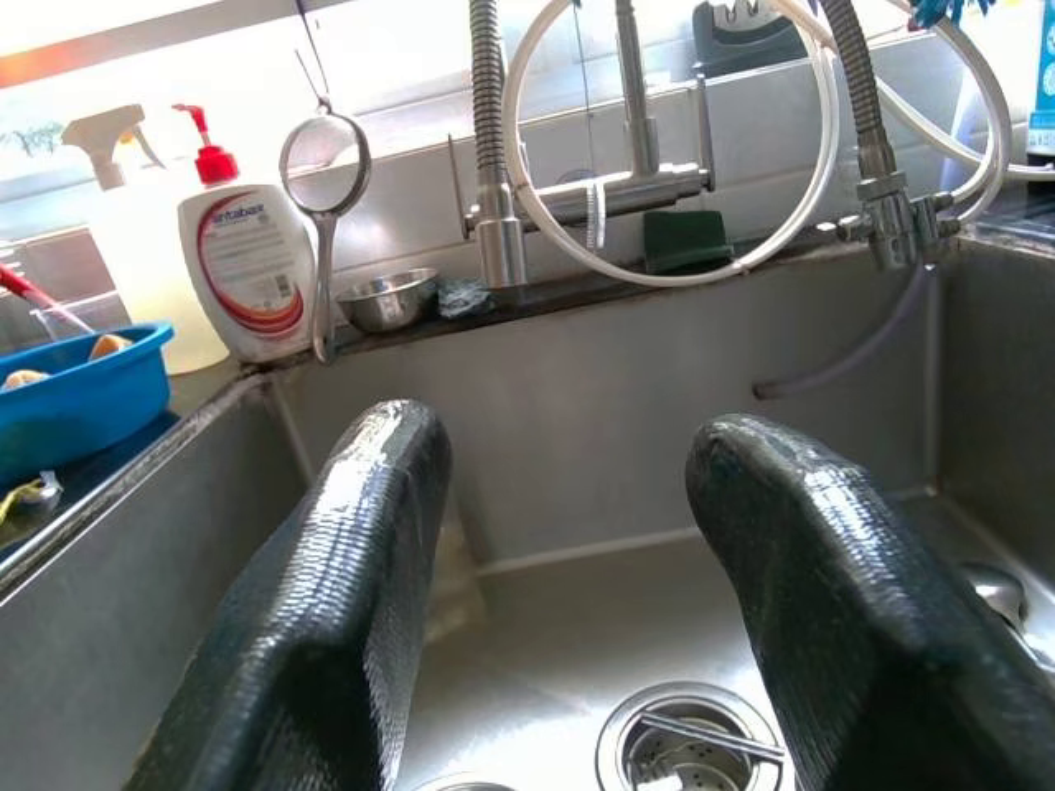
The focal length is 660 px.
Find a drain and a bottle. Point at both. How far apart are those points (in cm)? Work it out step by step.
Drain: pixel (643, 757), depth ≈ 39.8 cm
Bottle: pixel (248, 246), depth ≈ 48.8 cm
Gap across the image ≈ 43.4 cm
Depth gap = 48.8 − 39.8 = 9.0 cm
Straight-line distance = √(gap across the image² + depth gap²) = √(43.4² + 9.0²) = 44.3 cm
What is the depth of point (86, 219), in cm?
52.9
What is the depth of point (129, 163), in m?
0.50
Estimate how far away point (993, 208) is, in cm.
45.9
